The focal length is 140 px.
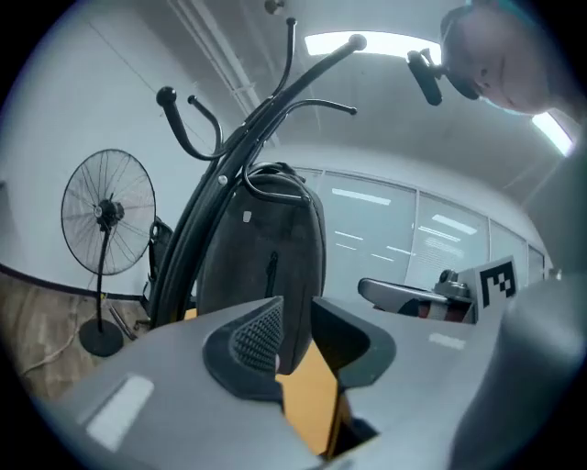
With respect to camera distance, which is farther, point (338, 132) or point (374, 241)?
point (338, 132)

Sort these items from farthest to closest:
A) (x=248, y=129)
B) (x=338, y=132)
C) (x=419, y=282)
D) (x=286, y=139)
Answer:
(x=286, y=139), (x=338, y=132), (x=419, y=282), (x=248, y=129)

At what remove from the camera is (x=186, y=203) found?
1.33 m

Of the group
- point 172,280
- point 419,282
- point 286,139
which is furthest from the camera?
point 286,139

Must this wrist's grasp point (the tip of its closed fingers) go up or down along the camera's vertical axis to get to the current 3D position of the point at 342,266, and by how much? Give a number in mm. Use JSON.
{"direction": "down", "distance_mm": 255}

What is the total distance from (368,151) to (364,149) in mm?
62

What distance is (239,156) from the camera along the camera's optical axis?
175mm

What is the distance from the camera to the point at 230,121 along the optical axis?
1.52 metres

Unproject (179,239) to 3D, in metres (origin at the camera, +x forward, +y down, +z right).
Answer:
(0.153, 0.009, -0.154)

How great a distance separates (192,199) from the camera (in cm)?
16.6

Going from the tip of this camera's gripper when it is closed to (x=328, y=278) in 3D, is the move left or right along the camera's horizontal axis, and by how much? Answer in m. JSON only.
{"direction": "right", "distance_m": 0.301}

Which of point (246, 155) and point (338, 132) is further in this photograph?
point (338, 132)

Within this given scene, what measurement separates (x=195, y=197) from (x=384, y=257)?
4.430 ft

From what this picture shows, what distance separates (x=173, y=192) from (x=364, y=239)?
6.600 ft

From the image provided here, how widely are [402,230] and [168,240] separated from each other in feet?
6.28

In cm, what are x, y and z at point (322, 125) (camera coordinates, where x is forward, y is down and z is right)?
(173.2, -159.8, 41.4)

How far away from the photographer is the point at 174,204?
47.76 inches

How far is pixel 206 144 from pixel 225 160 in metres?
1.84

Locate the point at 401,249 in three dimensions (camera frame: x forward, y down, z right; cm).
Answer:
(106.3, 15.2, 96.5)

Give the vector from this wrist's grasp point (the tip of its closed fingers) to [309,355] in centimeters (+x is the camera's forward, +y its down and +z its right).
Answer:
(56.0, 69.5, 8.3)

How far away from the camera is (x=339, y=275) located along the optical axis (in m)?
1.17

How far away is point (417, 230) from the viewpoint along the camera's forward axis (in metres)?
1.04

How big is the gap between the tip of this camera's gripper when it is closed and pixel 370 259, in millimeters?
1232

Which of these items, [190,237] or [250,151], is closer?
[190,237]

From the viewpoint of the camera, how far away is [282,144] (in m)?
1.85

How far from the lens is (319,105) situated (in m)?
0.26

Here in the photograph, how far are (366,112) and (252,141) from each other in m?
2.39
